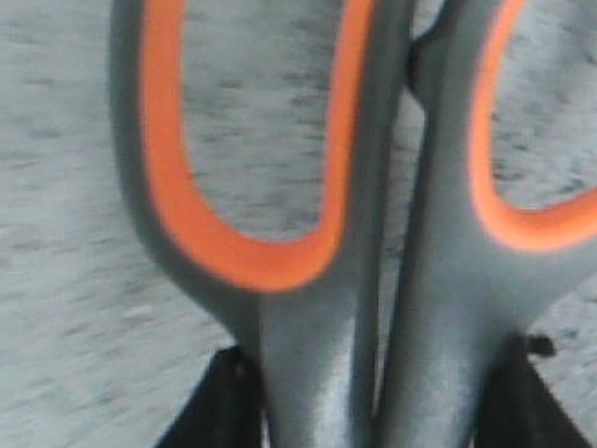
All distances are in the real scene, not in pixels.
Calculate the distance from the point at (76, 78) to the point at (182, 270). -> Somewhere around 9.5 centimetres.
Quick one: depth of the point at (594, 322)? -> Estimated at 17.7 centimetres.
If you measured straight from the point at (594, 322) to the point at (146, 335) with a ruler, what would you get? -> Roughly 9.5 centimetres.
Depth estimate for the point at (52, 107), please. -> Depth: 19.5 centimetres.
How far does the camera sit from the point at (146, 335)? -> The point at (146, 335) sits about 20.3 centimetres away.
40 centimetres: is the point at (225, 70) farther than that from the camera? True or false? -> False.
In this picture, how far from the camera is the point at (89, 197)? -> Depth: 19.8 centimetres.
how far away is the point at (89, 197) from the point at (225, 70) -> Roughly 4.1 centimetres in a straight line.
